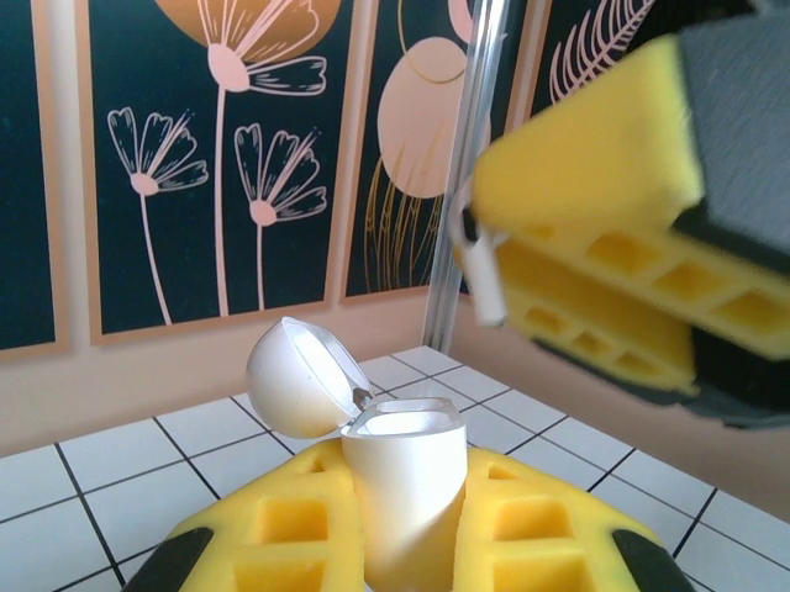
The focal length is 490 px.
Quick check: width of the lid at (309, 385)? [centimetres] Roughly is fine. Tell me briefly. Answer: Width-wise, the lid at (309, 385) comes in at 2 cm.
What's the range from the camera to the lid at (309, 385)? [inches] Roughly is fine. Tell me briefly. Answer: The lid at (309, 385) appears at a camera distance of 3 in.
